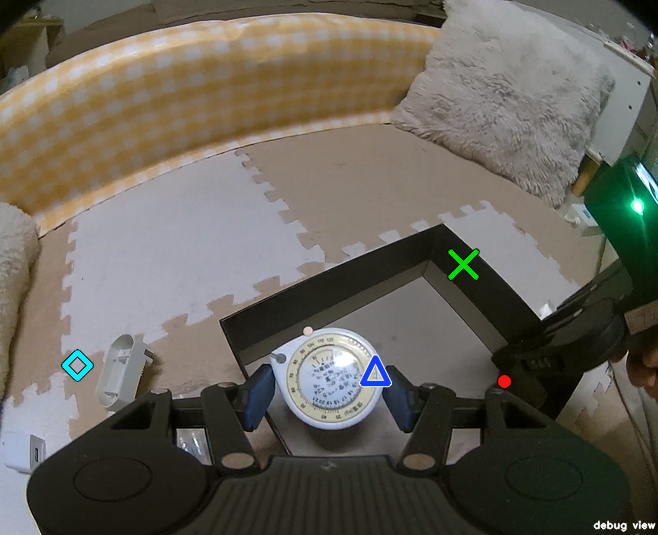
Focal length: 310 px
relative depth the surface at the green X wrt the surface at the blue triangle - 101 mm
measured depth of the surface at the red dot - 228 mm
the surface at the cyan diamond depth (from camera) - 214 mm
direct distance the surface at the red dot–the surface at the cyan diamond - 390 mm
